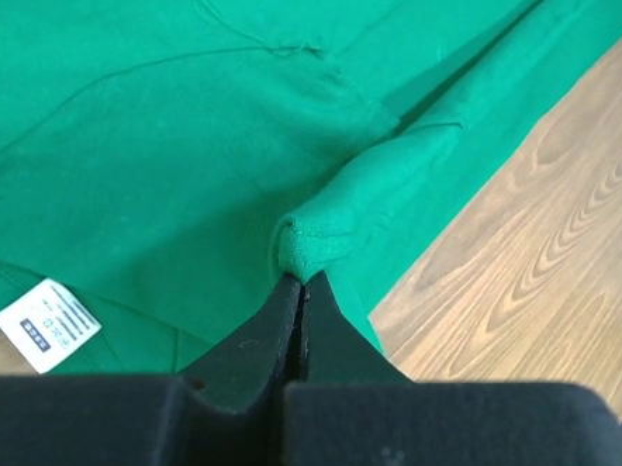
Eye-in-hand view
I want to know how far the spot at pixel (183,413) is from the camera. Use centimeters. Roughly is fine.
Approximately 4 cm.
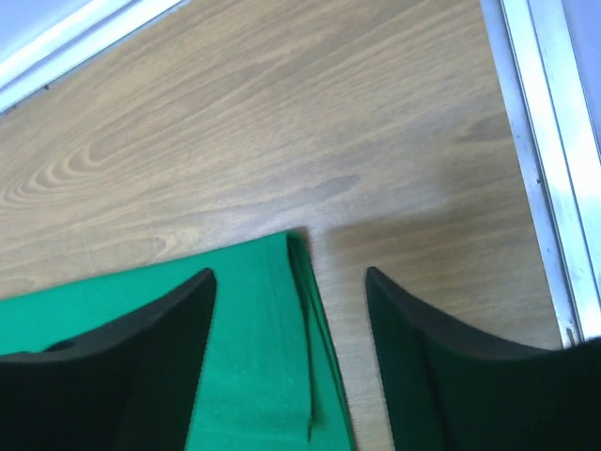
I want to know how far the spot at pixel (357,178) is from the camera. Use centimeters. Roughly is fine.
Approximately 19 cm.
